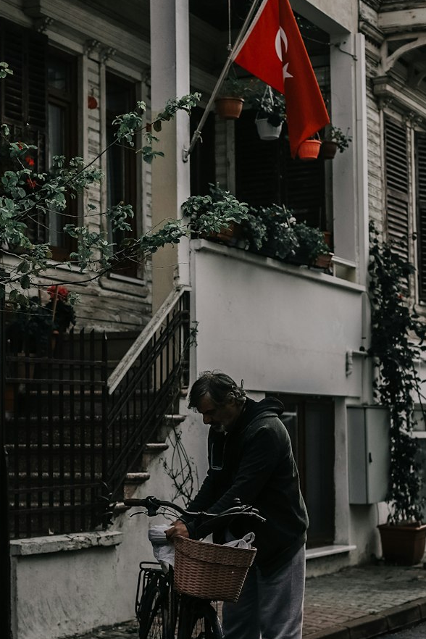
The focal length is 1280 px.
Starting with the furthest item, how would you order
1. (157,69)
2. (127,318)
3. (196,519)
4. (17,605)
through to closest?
(127,318) > (157,69) > (17,605) > (196,519)

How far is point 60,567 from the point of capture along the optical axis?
938 centimetres

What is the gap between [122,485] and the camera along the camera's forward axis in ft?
34.0

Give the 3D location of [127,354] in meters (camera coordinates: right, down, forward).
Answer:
(-0.72, 0.29, 10.61)

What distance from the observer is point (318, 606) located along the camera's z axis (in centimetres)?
1173

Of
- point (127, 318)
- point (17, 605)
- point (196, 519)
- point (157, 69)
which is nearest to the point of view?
point (196, 519)

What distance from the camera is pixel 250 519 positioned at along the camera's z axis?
677 cm

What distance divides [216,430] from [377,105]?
1106 cm

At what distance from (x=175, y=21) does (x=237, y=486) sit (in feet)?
21.6

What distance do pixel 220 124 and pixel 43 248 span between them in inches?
423

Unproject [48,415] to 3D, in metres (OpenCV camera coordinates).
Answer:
(-1.20, 0.70, 9.30)

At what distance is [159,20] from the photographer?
40.2 ft

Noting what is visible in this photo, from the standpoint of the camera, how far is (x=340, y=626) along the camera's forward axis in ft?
34.4

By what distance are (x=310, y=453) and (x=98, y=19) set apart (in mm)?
5591

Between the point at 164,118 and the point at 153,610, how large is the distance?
3.05m

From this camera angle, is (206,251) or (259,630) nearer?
(259,630)

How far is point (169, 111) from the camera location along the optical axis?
8.03m

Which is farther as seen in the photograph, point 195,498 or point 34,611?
point 34,611

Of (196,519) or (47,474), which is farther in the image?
(47,474)

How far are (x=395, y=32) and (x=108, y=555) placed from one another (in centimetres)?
984

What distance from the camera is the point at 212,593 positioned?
621cm

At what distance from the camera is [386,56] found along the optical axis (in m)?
17.4

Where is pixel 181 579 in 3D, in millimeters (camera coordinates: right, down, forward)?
(-156, 1293, 6303)
